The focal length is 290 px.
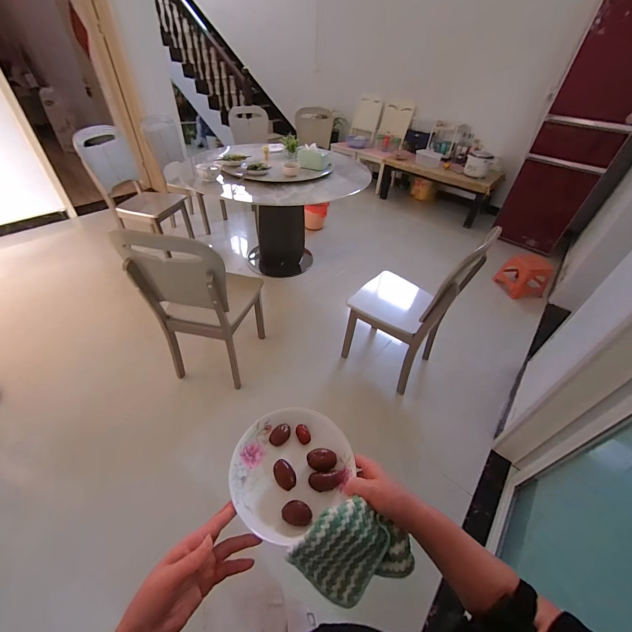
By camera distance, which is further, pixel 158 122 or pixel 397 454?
pixel 158 122

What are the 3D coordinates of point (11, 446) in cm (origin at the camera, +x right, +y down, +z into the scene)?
(-142.8, 61.5, 135.7)

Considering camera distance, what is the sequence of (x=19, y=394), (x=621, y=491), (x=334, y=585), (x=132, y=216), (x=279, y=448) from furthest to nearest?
1. (x=132, y=216)
2. (x=19, y=394)
3. (x=621, y=491)
4. (x=279, y=448)
5. (x=334, y=585)

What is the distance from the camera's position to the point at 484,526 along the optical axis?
110.7cm

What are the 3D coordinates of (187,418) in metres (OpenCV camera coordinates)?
(-0.667, 0.533, 1.505)

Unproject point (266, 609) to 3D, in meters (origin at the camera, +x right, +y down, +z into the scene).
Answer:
(-0.157, 0.934, 0.920)

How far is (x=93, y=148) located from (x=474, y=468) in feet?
8.99

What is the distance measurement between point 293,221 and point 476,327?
1.43 metres

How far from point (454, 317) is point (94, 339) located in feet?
7.72

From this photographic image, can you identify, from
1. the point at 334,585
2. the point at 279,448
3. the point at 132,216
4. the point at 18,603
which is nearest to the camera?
the point at 334,585

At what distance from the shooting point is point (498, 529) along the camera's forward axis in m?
1.08

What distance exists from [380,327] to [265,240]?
1.19 meters

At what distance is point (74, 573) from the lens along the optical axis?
1.13 metres

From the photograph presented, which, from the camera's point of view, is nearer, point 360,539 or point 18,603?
point 360,539

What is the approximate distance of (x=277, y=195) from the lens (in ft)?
5.32

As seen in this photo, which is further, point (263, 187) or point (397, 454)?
point (263, 187)

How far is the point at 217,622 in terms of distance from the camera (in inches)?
35.05

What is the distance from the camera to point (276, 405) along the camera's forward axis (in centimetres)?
158.9

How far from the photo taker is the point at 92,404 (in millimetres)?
1619

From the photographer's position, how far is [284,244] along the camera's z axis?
7.131 ft

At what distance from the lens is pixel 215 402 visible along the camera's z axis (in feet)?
5.05

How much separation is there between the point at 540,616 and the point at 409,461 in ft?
3.39

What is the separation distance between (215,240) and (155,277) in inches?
63.68
